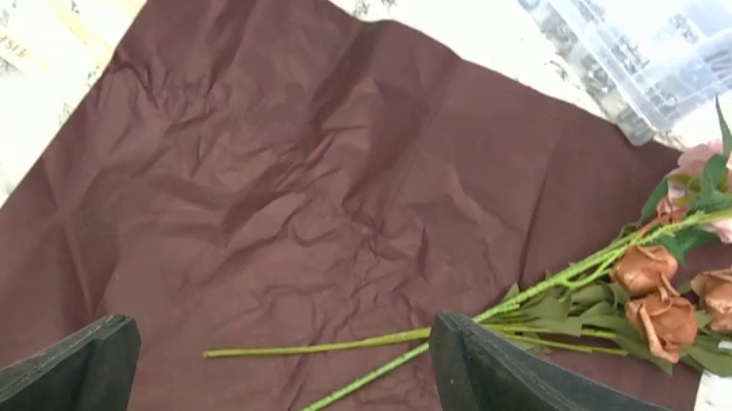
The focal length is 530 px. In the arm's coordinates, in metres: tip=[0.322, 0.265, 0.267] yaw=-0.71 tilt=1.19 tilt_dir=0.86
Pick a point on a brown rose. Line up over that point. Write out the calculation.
Brown rose: pixel (640, 271)
Where the gripper would land: (293, 392)
Offset right in the image ≈ 0.246 m
Offset up in the image ≈ 0.077 m
Image right, in the arm's axes = (cos(yaw), sin(yaw)) = (cos(-0.71), sin(-0.71)) = (0.758, -0.652)
Image up, in the arm's axes = (-sin(yaw), cos(yaw)) = (0.652, 0.758)
Move = offset right × image right + offset up × image up = 0.246 × (0.758, -0.652) + 0.077 × (0.652, 0.758) = (0.237, -0.102) m
New position = tip + move = (0.322, 0.265) + (0.237, -0.102) = (0.559, 0.163) m
Distance to move = √(0.237² + (-0.102)²) = 0.258 m
Lined up to begin with (within 0.02 m)? 0.258 ≥ 0.02, so no
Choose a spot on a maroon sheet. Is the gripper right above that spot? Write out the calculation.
Maroon sheet: pixel (282, 172)
Where the gripper would land: (293, 392)
Offset right in the image ≈ -0.008 m
Offset up in the image ≈ 0.174 m
Image right, in the arm's axes = (cos(yaw), sin(yaw)) = (cos(-0.71), sin(-0.71)) = (0.758, -0.652)
Image up, in the arm's axes = (-sin(yaw), cos(yaw)) = (0.652, 0.758)
Move = offset right × image right + offset up × image up = -0.008 × (0.758, -0.652) + 0.174 × (0.652, 0.758) = (0.107, 0.137) m
New position = tip + move = (0.322, 0.265) + (0.107, 0.137) = (0.429, 0.402) m
Distance to move = √(0.107² + 0.137²) = 0.174 m
Lined up (within 0.02 m)? 0.174 ≥ 0.02, so no
